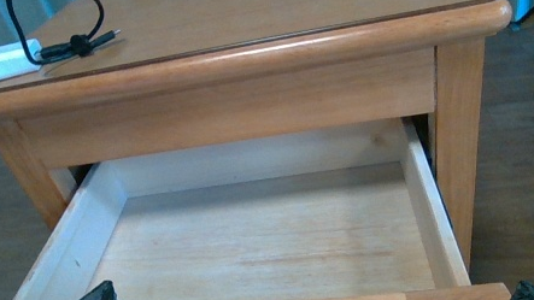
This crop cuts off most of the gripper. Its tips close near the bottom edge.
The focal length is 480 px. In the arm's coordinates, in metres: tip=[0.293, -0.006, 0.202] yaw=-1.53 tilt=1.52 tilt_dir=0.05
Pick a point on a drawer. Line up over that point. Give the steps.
Drawer: at (283, 269)
Where the gripper would land: below the picture
Error right in the picture ~ -0.045 m
Error up in the picture ~ 0.265 m
Picture right, in the arm's axes = (cos(yaw), sin(yaw)) = (cos(-1.53), sin(-1.53)) = (0.041, -0.999)
Picture up, in the arm's axes = (-sin(yaw), cos(yaw)) = (0.999, 0.041)
Move = error right * picture right + error up * picture up = -0.045 * (0.041, -0.999) + 0.265 * (0.999, 0.041) = (0.263, 0.056) m
Target = tip + move = (0.293, -0.006) + (0.263, 0.056) = (0.556, 0.050) m
Length of the move = sqrt(0.263**2 + 0.056**2) = 0.269 m
Lined up before moving (within 0.02 m)? 0.269 >= 0.02, so no
